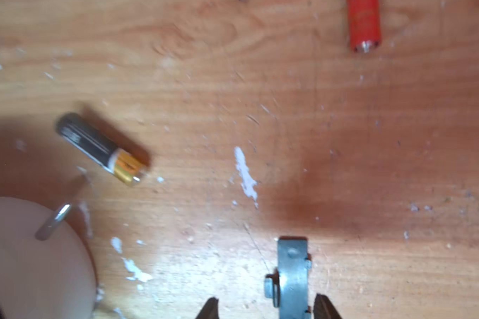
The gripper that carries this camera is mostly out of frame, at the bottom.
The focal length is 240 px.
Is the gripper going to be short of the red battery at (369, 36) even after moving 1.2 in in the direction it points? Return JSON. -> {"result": true}
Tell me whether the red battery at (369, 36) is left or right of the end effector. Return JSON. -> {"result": "right"}
